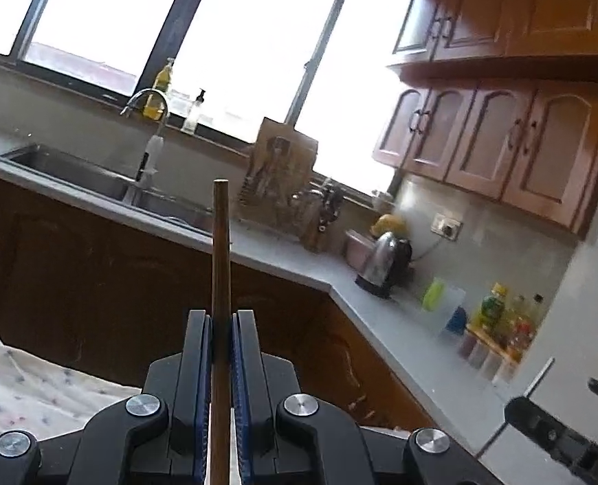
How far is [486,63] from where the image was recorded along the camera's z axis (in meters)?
1.25

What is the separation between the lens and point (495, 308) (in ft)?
4.32

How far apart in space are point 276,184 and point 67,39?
1152 millimetres

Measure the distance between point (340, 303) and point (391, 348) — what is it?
297 millimetres

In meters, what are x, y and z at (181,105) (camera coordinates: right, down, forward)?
(-0.481, -0.577, 1.660)

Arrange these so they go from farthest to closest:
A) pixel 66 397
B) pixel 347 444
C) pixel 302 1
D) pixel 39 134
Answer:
pixel 302 1
pixel 39 134
pixel 66 397
pixel 347 444

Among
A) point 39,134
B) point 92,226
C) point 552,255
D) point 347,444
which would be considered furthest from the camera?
point 39,134

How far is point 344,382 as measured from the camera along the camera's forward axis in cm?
114.4

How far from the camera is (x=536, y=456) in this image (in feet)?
2.35

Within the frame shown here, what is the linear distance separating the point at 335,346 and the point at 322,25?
1.50 m

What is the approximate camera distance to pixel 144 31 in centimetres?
162.0

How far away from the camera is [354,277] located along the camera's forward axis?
63.35 inches

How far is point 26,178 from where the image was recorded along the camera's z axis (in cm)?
99.8

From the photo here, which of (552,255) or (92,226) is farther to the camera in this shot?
(552,255)

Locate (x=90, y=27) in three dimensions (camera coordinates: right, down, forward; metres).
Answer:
(-0.897, -0.964, 1.534)

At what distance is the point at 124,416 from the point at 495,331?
1449 millimetres

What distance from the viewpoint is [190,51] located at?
170.9cm

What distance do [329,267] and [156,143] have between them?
2.647 feet

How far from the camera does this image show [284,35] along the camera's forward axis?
72.11 inches

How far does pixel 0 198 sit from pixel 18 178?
85 mm

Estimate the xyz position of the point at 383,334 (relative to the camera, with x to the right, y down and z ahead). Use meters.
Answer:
(0.233, 0.249, 1.116)

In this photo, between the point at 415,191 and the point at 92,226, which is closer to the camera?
the point at 92,226

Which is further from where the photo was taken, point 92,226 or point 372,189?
point 372,189
